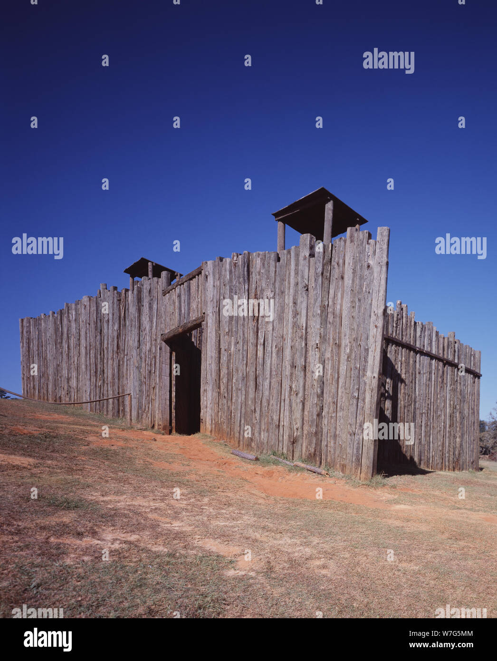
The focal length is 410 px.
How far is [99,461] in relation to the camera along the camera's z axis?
578 centimetres

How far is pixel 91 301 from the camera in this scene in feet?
41.8

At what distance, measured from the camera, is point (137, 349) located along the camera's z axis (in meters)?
10.9

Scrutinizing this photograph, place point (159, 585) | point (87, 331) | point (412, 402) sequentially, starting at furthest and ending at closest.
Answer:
point (87, 331) → point (412, 402) → point (159, 585)

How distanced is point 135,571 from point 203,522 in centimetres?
134

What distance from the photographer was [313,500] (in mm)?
5578

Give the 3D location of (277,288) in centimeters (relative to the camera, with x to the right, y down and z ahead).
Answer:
(57, -83, 806)

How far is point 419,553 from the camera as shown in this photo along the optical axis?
3738mm

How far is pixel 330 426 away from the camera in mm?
7016

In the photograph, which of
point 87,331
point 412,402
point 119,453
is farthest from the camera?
point 87,331

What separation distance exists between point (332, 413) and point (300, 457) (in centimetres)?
102

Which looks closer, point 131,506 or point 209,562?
point 209,562

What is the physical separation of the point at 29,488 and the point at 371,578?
3190 millimetres

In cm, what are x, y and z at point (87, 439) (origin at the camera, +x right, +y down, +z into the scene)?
(-286, 193, 727)

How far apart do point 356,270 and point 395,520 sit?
3.85 metres

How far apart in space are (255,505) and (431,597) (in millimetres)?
2435

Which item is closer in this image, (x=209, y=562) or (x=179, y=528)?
(x=209, y=562)

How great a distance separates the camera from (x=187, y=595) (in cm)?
259

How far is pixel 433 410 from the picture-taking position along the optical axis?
33.2 feet

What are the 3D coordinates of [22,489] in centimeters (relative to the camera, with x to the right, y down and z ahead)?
(-215, 151, 389)

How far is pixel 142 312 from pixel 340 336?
19.4 ft

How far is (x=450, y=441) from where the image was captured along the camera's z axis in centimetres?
1077
